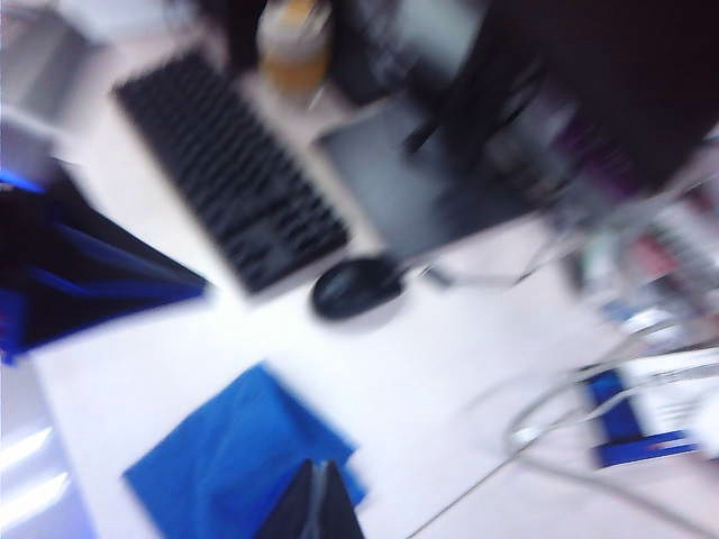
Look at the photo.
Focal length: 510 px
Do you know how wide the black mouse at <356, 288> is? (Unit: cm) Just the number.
6.1
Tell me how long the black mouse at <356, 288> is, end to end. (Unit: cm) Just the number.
10.5
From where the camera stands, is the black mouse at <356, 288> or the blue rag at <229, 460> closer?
blue rag
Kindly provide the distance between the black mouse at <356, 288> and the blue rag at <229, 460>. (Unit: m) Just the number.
0.212
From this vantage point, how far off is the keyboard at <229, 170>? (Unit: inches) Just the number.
23.7
